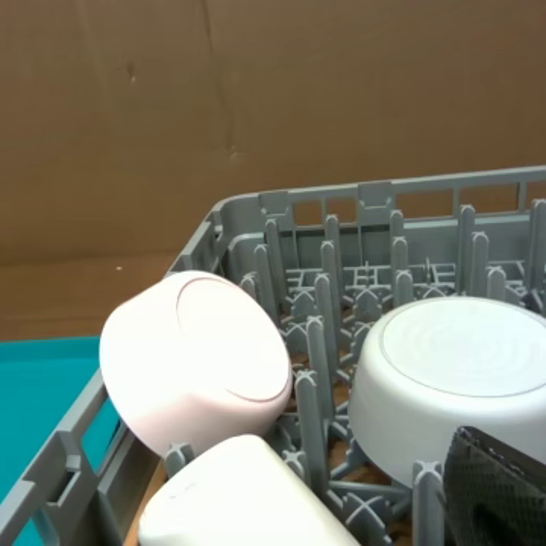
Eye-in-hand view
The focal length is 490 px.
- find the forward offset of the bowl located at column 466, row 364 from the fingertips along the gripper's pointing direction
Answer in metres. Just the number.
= 0.116
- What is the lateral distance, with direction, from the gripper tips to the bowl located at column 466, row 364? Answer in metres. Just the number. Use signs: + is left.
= -0.118
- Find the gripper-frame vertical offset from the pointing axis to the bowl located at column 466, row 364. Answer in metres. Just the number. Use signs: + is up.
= -0.062
